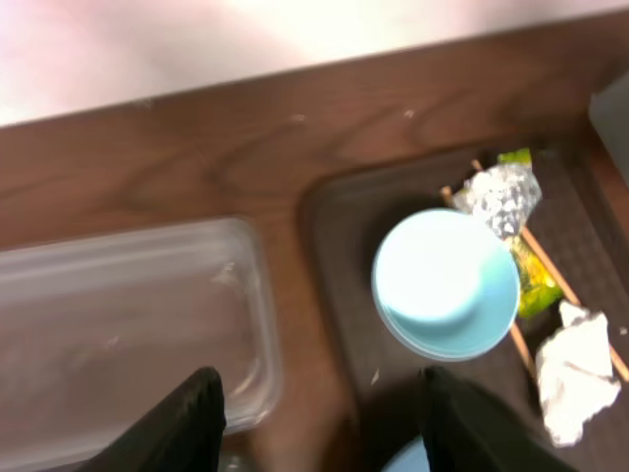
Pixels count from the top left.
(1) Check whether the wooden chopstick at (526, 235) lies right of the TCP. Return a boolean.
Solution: True
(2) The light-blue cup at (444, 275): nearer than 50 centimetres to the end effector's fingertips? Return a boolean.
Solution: True
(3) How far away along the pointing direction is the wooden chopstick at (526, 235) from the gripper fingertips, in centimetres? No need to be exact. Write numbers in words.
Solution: Twenty-nine centimetres
